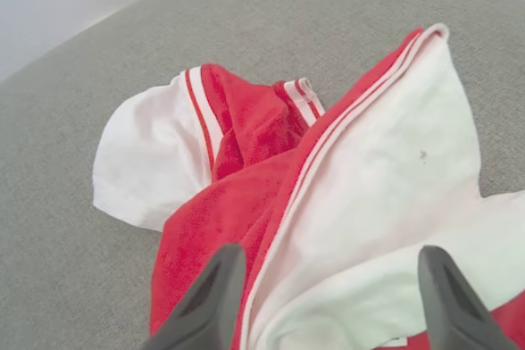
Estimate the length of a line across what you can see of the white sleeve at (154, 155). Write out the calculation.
Actual size ≈ 7.2 cm
Opposite edges: (93, 175), (209, 139)
Size in pixels = sqrt((209 - 93)^2 + (175 - 139)^2) = 121 px
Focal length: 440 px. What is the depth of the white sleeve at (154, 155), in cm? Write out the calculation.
Depth = focal length * actual size / size in pixels = 440 * 7.2 / 121 = 26.2 cm
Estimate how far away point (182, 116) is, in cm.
27.7
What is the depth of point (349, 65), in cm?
33.0
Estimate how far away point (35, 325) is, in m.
0.260
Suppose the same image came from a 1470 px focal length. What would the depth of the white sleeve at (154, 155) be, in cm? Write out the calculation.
Depth = focal length * actual size / size in pixels = 1470 * 7.2 / 121 = 87.5 cm
